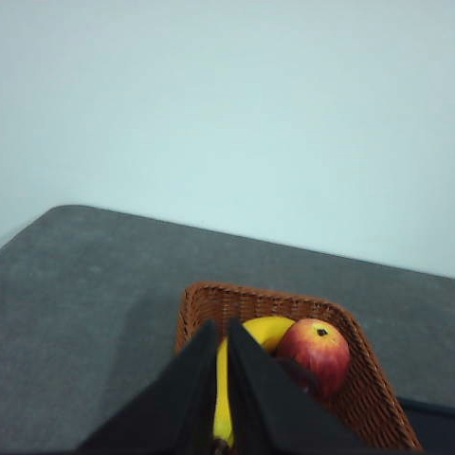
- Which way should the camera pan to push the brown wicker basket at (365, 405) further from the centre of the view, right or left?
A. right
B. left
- B
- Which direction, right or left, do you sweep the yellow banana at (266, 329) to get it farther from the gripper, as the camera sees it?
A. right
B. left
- A
